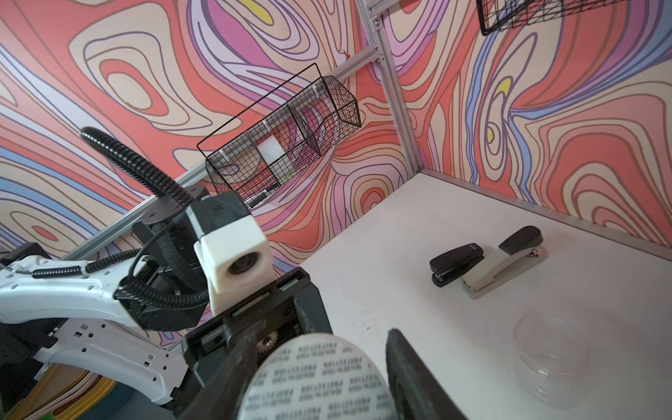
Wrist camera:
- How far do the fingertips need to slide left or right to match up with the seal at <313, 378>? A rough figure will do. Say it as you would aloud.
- Left by four millimetres.
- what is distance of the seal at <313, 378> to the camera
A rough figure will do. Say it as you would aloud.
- Eighty millimetres.
